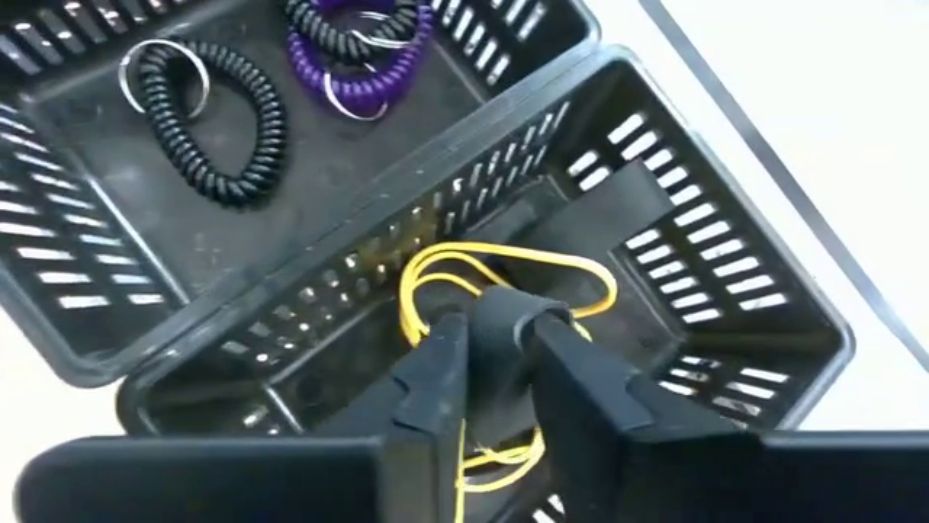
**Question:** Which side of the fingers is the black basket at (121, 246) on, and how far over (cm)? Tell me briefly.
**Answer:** 11.3 centimetres to the left, approximately.

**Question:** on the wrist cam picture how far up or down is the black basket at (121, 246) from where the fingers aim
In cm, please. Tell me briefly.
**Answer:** A correction of 1.0 centimetres up.

